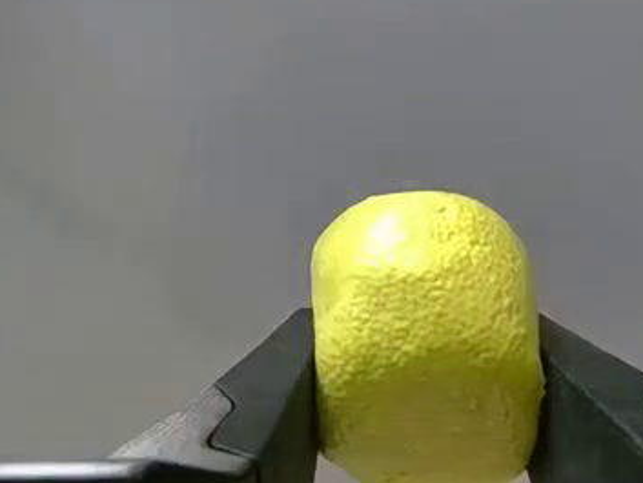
<question>whats closer to the camera the point at 319,137 or the point at 581,343</question>
<answer>The point at 581,343</answer>
<question>Straight-line distance, the point at 605,190 to the point at 642,312, in centimetres?</question>
<answer>3.3 centimetres</answer>
<question>What's the distance to the point at 516,133 from the camera position, in centimetres?</question>
<answer>14.3 centimetres</answer>
<question>Guess how far the point at 6,35 is from the lens. Answer in centimetres.</question>
<answer>17.4 centimetres</answer>
<question>Please compare the point at 228,392 and the point at 642,312 and say which is nearer to the camera.</question>
<answer>The point at 228,392</answer>
<question>What's the distance to the point at 605,190 from the camera position, in centimetres?</question>
<answer>13.9 centimetres</answer>
<question>Distance of the point at 581,343 relative to the point at 6,35, in centimetres?</question>
<answer>17.1 centimetres</answer>
